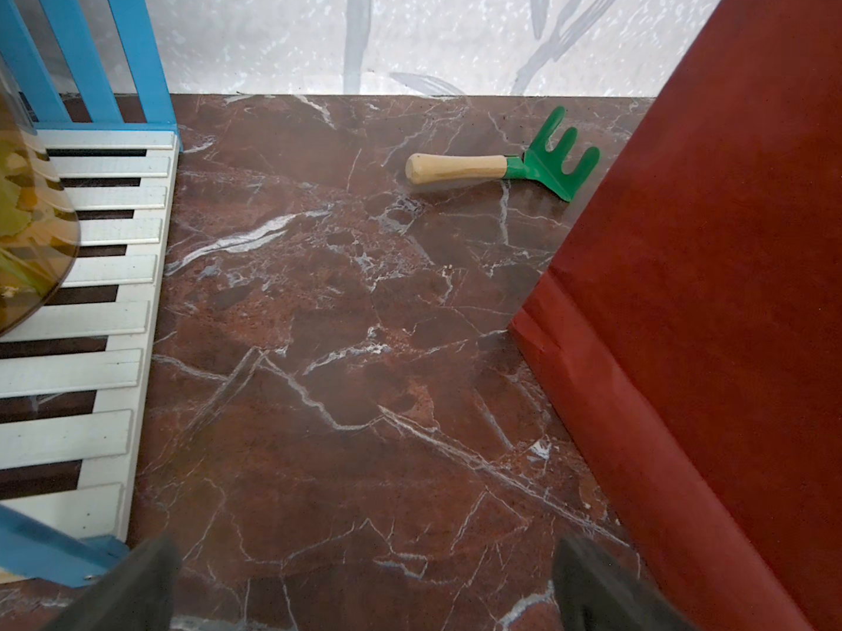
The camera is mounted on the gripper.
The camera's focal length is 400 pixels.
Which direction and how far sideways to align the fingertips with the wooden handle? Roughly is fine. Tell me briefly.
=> Close to 5 centimetres right.
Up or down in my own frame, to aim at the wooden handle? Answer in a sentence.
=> It's up.
